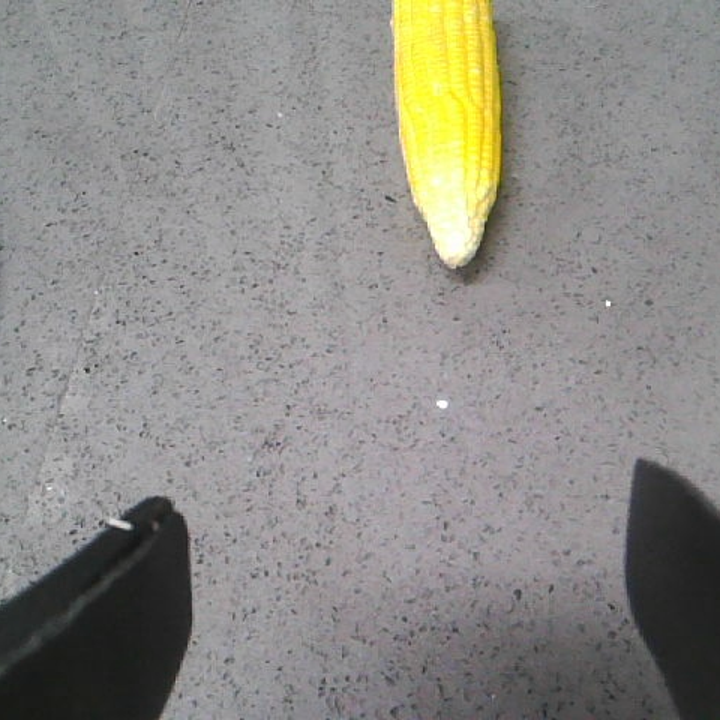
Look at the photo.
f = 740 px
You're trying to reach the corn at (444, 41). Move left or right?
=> right
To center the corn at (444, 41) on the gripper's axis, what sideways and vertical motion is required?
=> right by 0.016 m, then up by 0.081 m
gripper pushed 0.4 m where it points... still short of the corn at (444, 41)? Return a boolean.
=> false
